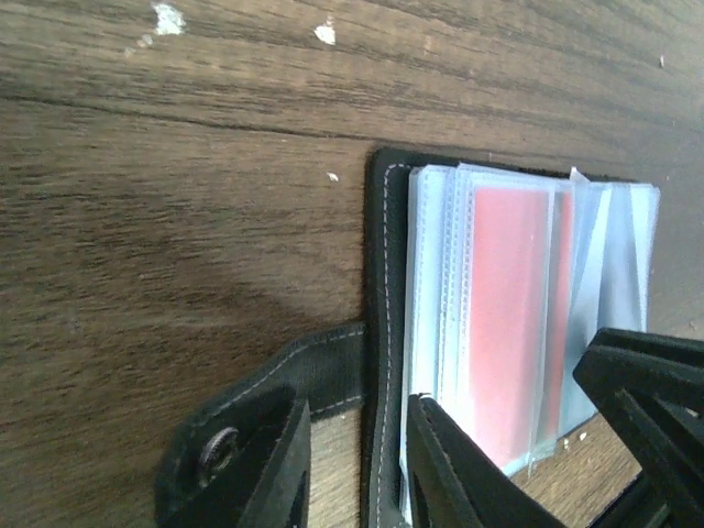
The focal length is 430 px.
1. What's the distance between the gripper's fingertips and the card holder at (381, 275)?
approximately 3.4 cm
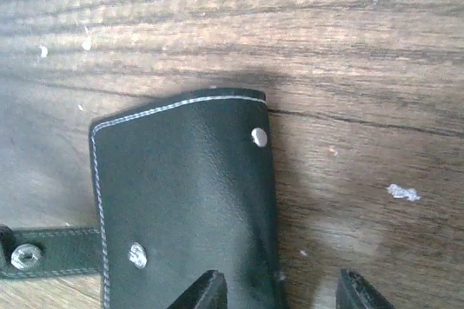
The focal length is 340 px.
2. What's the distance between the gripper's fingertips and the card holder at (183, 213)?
approximately 4.1 cm
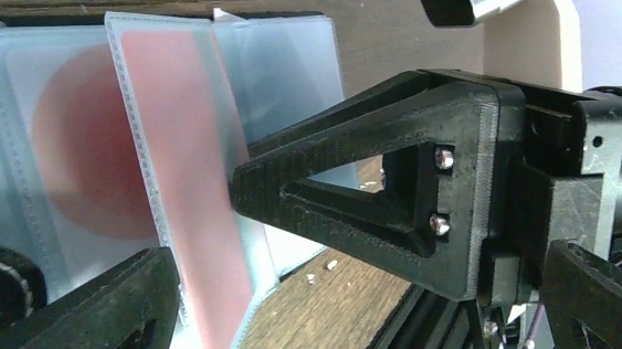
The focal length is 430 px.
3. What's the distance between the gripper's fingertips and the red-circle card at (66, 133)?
approximately 7.7 cm
